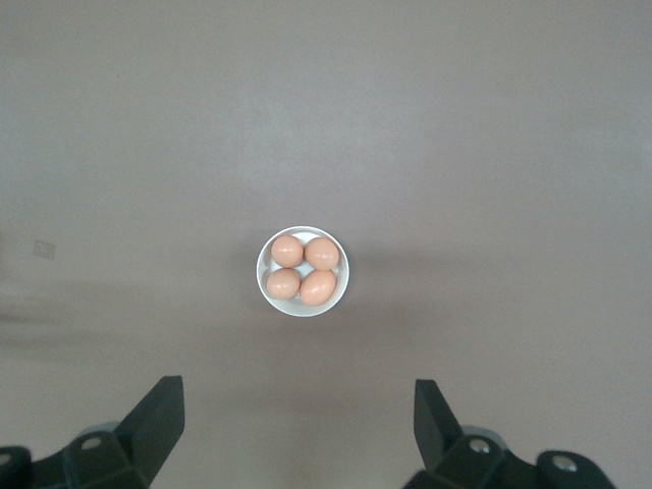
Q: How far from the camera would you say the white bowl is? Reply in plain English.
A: The camera is 20.4 inches from the white bowl.
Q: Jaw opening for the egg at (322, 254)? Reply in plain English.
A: I'd put it at 1.7 inches.
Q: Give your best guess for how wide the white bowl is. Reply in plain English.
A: The white bowl: about 4.7 inches.
